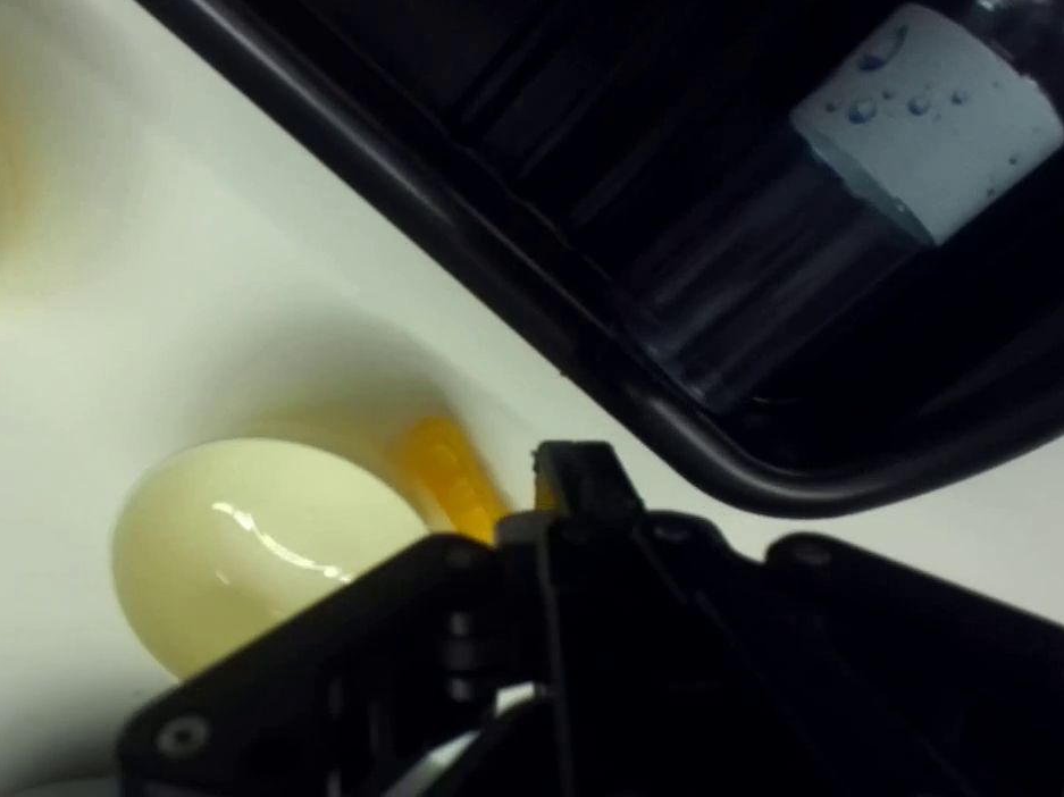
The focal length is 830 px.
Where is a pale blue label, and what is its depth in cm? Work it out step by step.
Position in the image: (931, 123)
Edge pixels: (856, 48), (1001, 196)
Span in pixels = √((1001 - 856)² + (196 - 48)²) = 207 px
Physical span ≈ 3.4 cm
Depth = focal length × physical span / span in pixels = 830 × 3.4 / 207 = 13.6 cm
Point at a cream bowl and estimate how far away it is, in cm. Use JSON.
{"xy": [257, 535], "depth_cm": 22.9}
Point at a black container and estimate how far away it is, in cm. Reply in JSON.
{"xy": [663, 425], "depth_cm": 16.8}
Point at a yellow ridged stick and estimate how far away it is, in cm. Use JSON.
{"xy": [445, 469], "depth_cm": 20.8}
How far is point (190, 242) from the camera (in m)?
0.20
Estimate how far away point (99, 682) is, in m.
0.27
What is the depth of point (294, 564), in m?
0.23
